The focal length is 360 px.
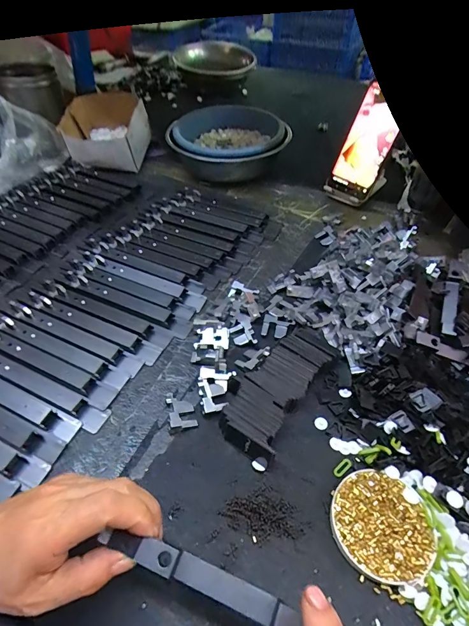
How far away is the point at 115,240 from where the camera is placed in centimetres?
50.1

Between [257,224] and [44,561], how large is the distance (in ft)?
1.550

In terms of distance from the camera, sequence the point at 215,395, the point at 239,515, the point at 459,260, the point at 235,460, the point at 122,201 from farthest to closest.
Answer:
the point at 122,201
the point at 459,260
the point at 215,395
the point at 235,460
the point at 239,515

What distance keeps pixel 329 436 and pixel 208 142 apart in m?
0.603

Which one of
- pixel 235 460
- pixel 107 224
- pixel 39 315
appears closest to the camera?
pixel 235 460

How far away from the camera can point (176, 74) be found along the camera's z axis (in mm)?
943

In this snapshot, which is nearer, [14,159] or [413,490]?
[413,490]

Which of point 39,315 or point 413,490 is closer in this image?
point 413,490

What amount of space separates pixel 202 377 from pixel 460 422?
0.245m

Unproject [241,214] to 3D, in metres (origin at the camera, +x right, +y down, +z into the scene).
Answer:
(0.012, -0.155, 0.562)

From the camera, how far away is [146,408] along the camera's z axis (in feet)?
1.150

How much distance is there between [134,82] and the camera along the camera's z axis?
2.977 feet

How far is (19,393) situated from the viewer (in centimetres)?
34.7

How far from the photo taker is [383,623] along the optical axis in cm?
24.2

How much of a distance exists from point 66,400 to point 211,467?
15.5cm

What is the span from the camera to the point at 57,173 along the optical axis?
0.635 meters

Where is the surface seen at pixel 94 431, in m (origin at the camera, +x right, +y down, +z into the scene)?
(-0.130, 0.111, 0.332)

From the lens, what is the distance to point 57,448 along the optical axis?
1.060 ft

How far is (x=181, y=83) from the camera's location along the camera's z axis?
94.3 centimetres

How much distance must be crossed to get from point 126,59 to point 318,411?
47.33 inches

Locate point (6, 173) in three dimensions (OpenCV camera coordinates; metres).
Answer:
(-0.369, -0.226, 0.574)

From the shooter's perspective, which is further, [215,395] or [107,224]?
[107,224]

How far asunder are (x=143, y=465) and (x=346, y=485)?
0.173 m
